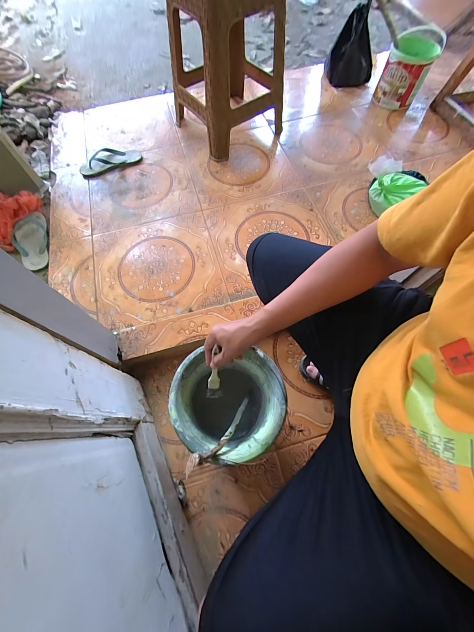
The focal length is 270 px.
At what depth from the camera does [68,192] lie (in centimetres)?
98.9

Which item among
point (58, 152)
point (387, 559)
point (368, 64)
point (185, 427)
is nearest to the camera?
point (387, 559)

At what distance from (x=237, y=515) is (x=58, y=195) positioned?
1197mm

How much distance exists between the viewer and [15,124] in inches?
43.26

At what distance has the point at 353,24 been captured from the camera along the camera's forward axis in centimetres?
103.5

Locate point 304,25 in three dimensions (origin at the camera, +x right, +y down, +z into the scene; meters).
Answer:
(0.403, -1.781, 1.553)

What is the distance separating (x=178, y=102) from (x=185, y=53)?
0.657m

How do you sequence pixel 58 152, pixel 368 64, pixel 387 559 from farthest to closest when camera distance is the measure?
pixel 368 64
pixel 58 152
pixel 387 559

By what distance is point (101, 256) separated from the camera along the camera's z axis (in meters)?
0.885

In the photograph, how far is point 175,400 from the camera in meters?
0.582

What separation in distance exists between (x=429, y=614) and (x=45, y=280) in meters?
1.104

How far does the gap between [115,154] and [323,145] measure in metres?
0.851

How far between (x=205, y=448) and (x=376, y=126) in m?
1.393

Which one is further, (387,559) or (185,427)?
(185,427)

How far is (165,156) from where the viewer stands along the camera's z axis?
107.2 cm

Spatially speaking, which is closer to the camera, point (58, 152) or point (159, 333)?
point (159, 333)

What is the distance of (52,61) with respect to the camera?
140.0 cm

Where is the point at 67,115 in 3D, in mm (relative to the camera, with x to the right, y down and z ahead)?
(-802, -947, 1171)

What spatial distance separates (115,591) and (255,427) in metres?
0.404

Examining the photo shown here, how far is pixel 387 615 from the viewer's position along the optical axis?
370 mm

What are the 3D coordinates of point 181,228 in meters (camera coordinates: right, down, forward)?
(-0.198, -0.312, 0.915)

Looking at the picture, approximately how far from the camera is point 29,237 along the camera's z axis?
88.8 cm

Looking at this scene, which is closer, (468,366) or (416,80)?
(468,366)
